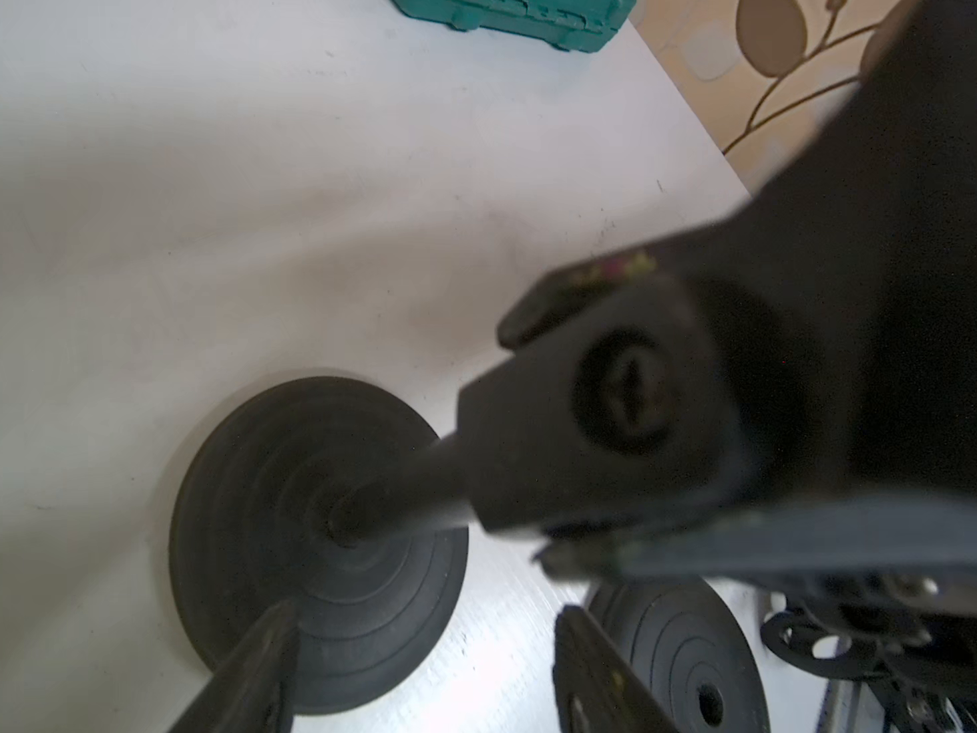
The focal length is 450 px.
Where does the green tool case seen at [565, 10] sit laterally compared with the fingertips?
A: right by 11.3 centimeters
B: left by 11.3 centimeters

A

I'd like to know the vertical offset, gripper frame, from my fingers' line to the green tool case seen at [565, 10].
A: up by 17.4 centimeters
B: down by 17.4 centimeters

A

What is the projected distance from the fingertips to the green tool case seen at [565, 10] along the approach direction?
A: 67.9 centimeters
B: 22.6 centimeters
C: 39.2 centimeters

C

